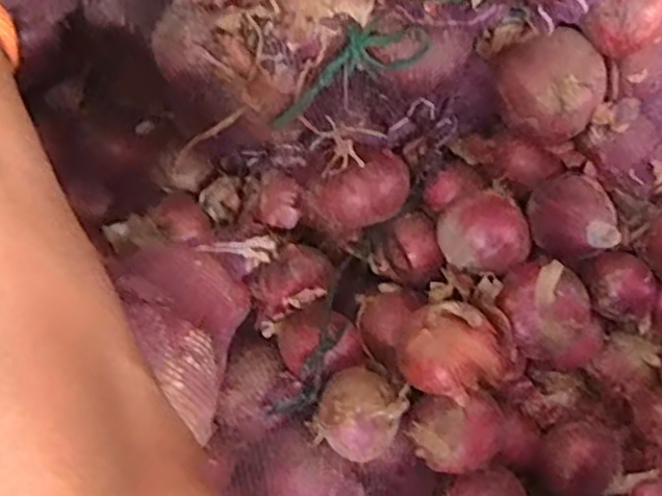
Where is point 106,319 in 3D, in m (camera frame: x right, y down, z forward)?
(-0.073, 0.023, 0.216)

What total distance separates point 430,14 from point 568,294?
0.271 meters

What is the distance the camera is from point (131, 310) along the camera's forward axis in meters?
0.345

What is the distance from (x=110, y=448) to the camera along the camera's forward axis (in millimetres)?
189

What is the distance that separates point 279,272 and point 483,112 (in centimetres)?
24.9

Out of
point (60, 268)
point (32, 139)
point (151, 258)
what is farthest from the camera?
point (151, 258)

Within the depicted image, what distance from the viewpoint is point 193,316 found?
15.06 inches

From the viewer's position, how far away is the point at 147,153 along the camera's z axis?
70.7 cm

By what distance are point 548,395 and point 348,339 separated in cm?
21.5

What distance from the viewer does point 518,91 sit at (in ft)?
1.921

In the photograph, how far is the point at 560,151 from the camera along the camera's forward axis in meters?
0.617

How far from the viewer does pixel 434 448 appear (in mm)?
590

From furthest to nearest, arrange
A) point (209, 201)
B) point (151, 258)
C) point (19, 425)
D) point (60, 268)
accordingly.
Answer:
1. point (209, 201)
2. point (151, 258)
3. point (60, 268)
4. point (19, 425)

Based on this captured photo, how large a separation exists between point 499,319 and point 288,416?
21.0 centimetres

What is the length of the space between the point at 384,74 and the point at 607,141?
0.221 metres

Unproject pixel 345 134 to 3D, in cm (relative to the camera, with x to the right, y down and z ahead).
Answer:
(1.2, -10.0, 58.8)

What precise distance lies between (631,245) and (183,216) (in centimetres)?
44.9

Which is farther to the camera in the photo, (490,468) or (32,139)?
(490,468)

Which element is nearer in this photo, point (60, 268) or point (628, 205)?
point (60, 268)

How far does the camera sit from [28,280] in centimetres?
20.2

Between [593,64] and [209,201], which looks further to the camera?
[209,201]

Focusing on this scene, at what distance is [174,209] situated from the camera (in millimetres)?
700

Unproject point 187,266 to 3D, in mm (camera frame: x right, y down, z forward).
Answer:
(-87, 11, 403)
